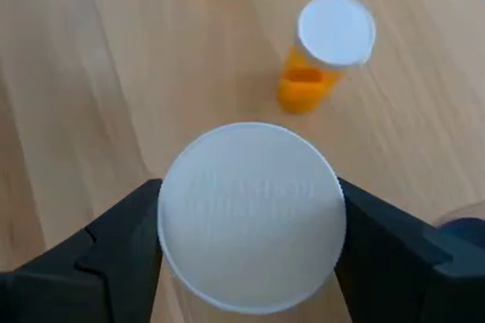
In reality, the white cap near [251, 215] is four centimetres wide.
